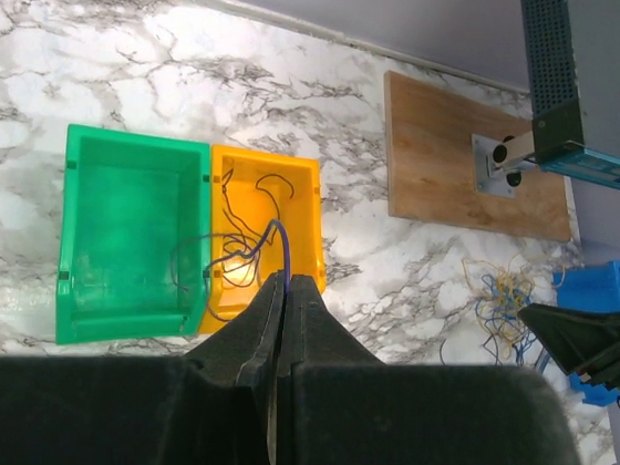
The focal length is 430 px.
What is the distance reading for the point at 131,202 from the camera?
43.9 centimetres

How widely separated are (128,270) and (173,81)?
217 millimetres

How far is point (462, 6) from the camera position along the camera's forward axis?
1.937ft

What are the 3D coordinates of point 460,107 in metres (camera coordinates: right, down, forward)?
(0.248, -0.206, 0.712)

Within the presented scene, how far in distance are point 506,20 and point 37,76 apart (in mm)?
615

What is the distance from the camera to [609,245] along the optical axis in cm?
83.9

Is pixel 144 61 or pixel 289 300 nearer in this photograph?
pixel 289 300

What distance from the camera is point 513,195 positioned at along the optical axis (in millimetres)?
748

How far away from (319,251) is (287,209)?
79mm

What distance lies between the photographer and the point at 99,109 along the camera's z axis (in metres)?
0.441

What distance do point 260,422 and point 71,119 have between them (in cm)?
45.8

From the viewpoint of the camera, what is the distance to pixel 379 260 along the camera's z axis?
59.2cm

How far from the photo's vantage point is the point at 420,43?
671mm

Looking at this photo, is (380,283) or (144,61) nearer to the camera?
(144,61)

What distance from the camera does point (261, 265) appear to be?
0.499m

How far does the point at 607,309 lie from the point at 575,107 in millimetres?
512

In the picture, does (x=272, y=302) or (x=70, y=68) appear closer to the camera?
(x=272, y=302)

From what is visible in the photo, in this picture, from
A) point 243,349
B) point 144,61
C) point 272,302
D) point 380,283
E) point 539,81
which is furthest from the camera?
point 380,283

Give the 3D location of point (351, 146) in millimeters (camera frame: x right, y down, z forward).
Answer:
(57, -119, 600)

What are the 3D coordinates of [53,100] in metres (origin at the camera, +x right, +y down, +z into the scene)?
(-0.251, -0.129, 0.420)

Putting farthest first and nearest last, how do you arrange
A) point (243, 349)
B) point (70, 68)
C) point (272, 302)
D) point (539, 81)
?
point (70, 68), point (539, 81), point (272, 302), point (243, 349)

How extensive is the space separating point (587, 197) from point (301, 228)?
0.705 metres

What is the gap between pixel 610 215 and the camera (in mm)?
839
